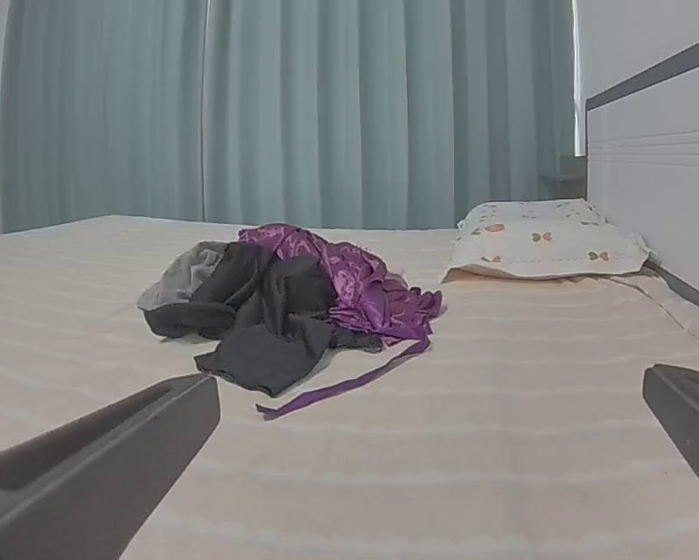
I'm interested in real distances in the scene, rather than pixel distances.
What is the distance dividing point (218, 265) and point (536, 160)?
58.02 inches

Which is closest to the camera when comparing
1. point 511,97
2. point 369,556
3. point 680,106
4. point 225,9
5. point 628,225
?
point 369,556

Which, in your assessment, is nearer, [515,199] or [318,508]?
[318,508]

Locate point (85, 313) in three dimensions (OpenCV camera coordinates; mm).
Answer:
(-460, 76, 776)

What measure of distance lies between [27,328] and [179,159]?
165.1cm

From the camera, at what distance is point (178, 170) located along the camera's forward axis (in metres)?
2.181

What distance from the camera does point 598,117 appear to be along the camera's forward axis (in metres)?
1.206

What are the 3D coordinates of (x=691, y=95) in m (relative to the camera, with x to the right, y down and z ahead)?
(0.595, -0.292, 0.611)

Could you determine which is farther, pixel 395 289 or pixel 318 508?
pixel 395 289

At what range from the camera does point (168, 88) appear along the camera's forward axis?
82.25 inches

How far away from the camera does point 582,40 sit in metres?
1.415

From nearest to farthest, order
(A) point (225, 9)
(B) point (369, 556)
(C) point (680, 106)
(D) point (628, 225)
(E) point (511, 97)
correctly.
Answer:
(B) point (369, 556) < (C) point (680, 106) < (D) point (628, 225) < (E) point (511, 97) < (A) point (225, 9)

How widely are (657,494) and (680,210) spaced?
1.984 ft

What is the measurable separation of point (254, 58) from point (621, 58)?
157.7 centimetres

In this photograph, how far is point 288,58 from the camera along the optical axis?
1883 millimetres

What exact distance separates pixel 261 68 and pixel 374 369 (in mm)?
1764

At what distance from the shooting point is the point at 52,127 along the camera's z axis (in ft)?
7.784

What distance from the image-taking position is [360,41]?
177.8 cm

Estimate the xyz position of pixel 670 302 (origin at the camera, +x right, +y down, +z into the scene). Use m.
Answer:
(0.523, 0.063, 0.657)

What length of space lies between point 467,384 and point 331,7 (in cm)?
180.3

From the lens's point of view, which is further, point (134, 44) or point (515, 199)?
point (134, 44)

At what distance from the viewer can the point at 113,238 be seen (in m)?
1.426

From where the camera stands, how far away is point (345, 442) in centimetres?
44.8
